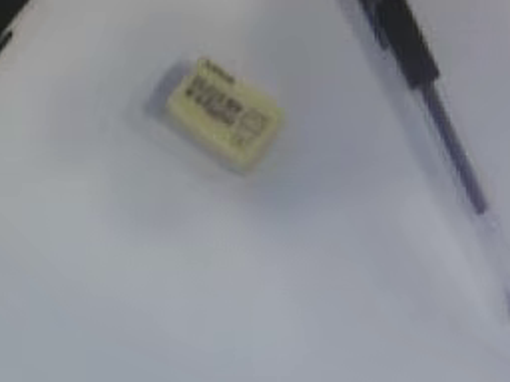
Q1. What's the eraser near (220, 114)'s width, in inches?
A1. 0.9 inches

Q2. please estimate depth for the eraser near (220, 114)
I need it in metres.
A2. 0.295 metres

